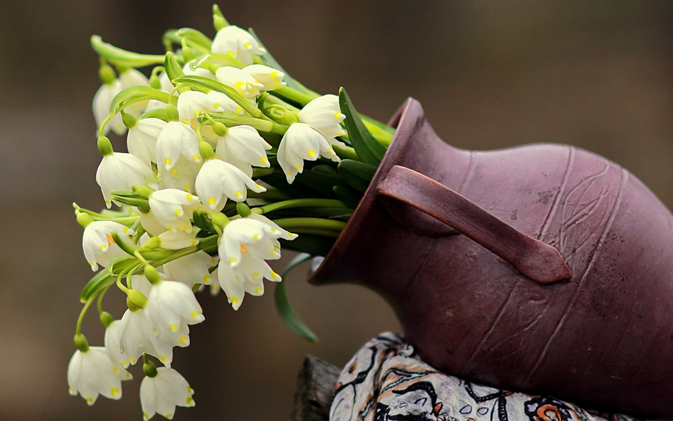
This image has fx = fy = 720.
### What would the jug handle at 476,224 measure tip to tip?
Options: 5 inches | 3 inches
3 inches

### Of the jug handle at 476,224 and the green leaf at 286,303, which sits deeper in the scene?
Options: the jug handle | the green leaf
the green leaf

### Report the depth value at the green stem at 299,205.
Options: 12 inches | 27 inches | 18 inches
12 inches

